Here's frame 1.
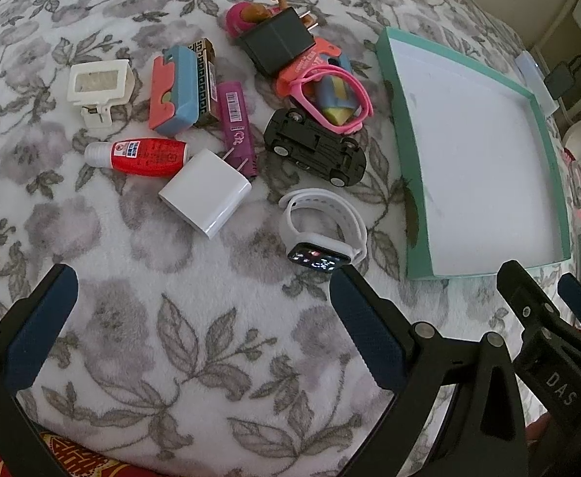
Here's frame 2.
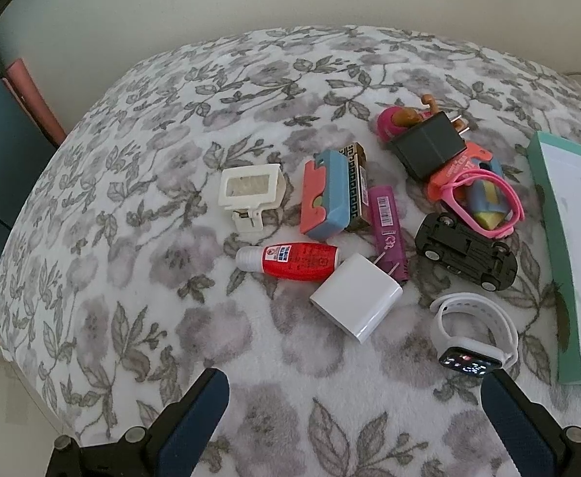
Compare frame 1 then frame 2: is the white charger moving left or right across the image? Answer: right
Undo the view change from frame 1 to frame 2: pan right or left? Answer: right
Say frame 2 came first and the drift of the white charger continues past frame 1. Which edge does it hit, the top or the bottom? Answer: the top
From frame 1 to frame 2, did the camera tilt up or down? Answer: up
